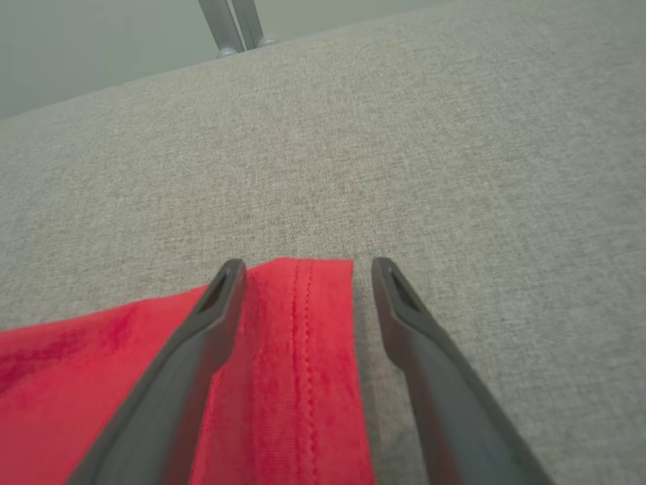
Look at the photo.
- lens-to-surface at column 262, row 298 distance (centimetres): 10.5
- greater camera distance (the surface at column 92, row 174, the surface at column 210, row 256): surface at column 92, row 174
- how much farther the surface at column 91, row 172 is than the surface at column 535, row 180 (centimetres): 4.2
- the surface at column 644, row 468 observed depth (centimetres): 8.5
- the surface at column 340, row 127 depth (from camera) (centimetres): 16.4
